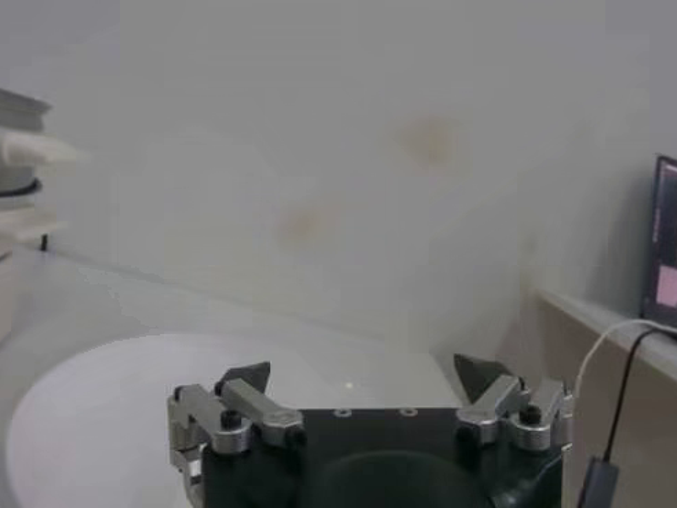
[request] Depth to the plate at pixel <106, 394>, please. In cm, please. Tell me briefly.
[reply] It's 37.5 centimeters away.
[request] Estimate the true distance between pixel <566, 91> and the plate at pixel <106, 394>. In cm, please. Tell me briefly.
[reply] ~74.3 centimeters
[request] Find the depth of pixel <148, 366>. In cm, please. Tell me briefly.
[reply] The depth is 42.9 centimeters.
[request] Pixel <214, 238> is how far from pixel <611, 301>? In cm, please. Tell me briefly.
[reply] I'd say 67.7 centimeters.
